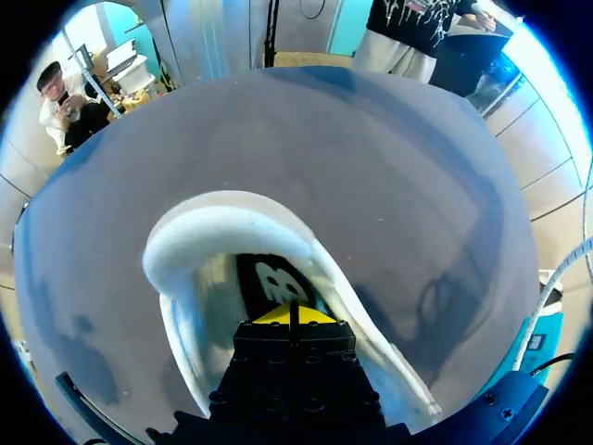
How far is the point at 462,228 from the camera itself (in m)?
0.192

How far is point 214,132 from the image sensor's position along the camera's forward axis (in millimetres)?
188

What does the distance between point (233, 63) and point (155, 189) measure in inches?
20.12

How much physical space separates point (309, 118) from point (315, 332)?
0.218 meters

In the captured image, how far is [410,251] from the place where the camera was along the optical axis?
6.84 inches

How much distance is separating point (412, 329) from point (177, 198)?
0.874 feet

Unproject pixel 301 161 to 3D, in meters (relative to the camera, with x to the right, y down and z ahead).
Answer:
(0.006, -0.065, 0.188)

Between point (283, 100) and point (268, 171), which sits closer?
point (268, 171)

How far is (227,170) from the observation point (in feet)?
0.580

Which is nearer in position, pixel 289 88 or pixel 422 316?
pixel 422 316

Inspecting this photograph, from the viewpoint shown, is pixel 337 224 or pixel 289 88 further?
pixel 289 88

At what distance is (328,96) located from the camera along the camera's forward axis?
224 millimetres

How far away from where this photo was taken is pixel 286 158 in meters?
0.187

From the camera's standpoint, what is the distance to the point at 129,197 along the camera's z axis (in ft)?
0.516

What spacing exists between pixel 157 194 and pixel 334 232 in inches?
7.10

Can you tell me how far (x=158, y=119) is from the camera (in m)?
0.189

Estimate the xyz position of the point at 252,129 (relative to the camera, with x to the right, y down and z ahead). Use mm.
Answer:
(-47, -107, 194)

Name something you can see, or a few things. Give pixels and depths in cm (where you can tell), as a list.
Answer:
- dark logo-printed insole [270,279]
- dark table [417,185]: 19.8 cm
- white low-top fabric sneaker [223,223]
